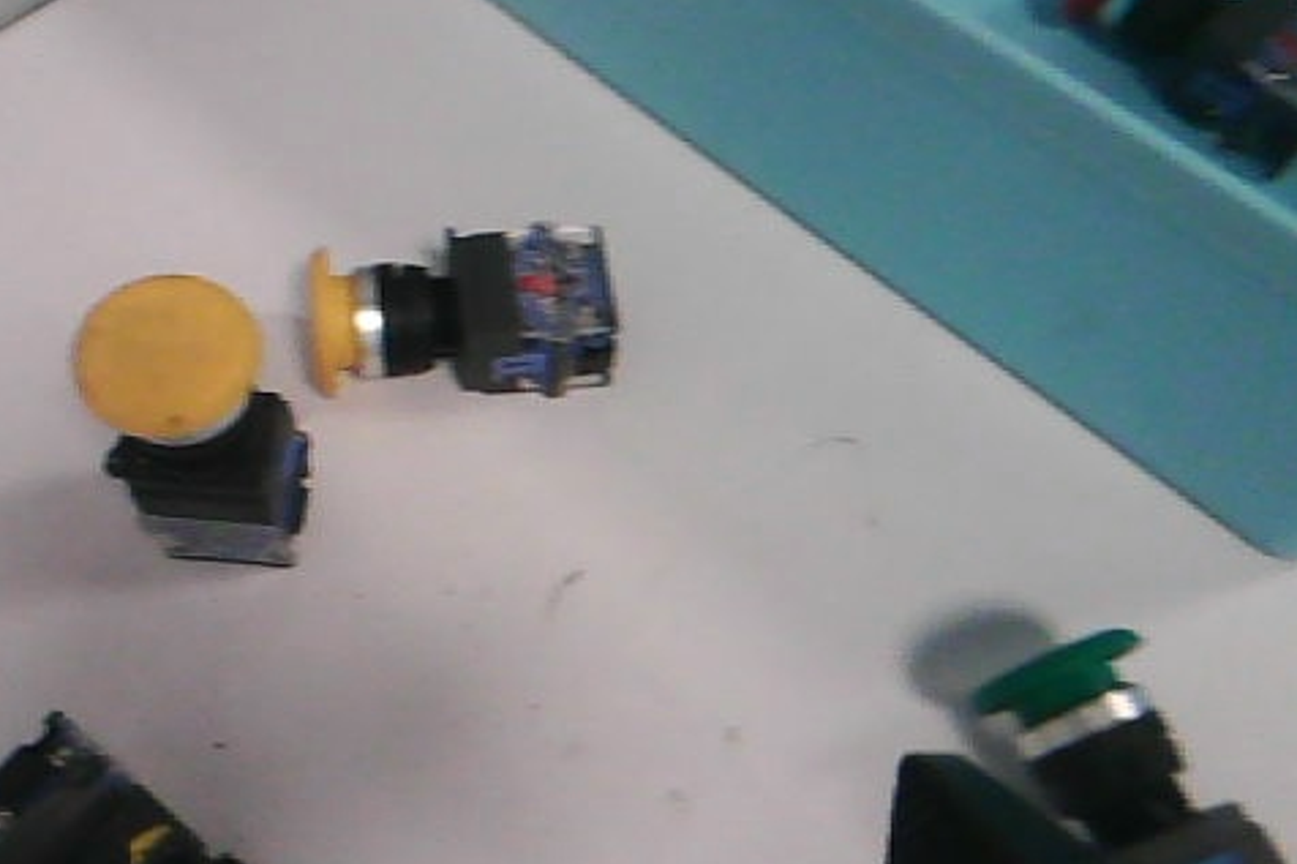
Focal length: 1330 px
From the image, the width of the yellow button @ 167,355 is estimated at 4 centimetres.
